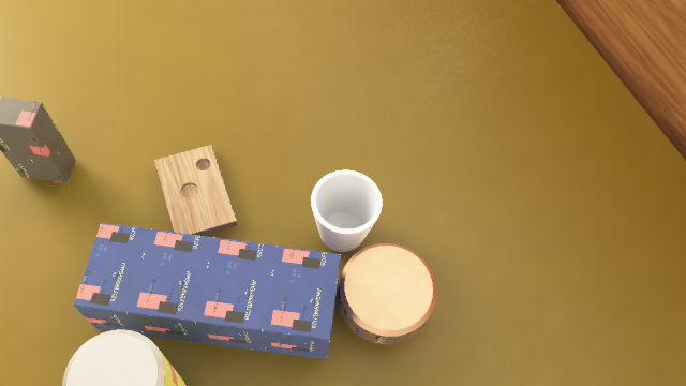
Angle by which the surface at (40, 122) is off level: 89 degrees
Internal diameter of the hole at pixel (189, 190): 1.7 centimeters
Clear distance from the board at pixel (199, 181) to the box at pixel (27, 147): 7.8 centimeters
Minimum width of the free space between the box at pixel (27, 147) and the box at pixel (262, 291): 9.3 centimeters
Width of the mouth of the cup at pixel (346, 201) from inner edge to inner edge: 5.4 centimeters
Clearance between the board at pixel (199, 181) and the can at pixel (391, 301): 11.3 centimeters
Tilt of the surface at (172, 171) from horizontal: 0 degrees
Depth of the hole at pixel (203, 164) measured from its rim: 0.6 centimeters
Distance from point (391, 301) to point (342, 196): 11.2 centimeters
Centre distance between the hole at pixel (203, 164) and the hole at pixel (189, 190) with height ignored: 3.1 centimeters
